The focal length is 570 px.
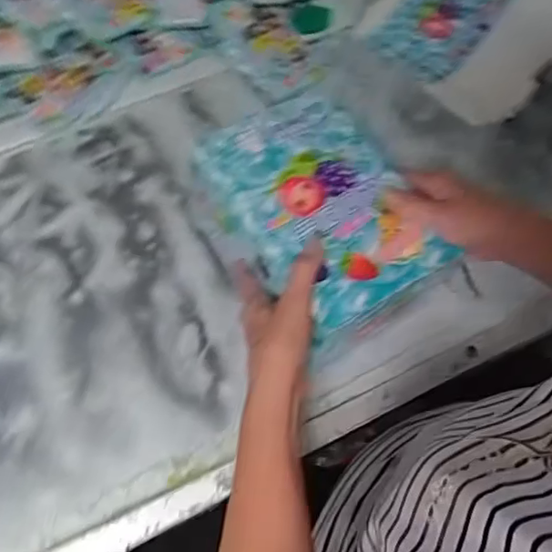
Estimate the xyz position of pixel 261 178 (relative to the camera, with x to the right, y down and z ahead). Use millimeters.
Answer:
(-12, -84, 490)

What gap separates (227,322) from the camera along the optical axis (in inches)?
22.36

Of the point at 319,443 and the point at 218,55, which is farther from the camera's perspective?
the point at 218,55

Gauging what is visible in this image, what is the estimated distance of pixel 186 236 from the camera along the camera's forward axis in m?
0.592

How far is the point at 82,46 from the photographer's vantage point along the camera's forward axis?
0.693 metres

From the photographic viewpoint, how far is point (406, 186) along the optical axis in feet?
1.660

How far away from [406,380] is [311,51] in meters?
0.420

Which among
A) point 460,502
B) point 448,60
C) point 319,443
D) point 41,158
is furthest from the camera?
point 448,60

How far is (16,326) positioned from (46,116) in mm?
250

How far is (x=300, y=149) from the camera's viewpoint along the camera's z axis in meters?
0.516

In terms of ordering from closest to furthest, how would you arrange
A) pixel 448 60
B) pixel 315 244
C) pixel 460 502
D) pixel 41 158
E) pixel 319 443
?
pixel 460 502, pixel 315 244, pixel 319 443, pixel 41 158, pixel 448 60

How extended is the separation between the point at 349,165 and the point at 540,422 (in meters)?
0.274

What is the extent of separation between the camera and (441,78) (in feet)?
2.318

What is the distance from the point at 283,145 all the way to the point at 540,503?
35.5 centimetres

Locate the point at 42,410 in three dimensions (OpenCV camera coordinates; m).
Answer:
(-0.214, 0.123, 0.522)

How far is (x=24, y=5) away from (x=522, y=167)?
615 millimetres

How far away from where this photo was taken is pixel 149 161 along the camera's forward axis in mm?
654

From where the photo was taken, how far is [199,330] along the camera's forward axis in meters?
0.568

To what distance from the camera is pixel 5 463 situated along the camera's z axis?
49.8cm

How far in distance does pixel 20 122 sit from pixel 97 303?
9.42 inches

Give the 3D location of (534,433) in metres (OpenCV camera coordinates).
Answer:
(0.150, 0.091, 0.330)

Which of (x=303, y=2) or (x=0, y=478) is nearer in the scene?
(x=0, y=478)

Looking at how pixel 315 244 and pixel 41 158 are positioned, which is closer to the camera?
pixel 315 244
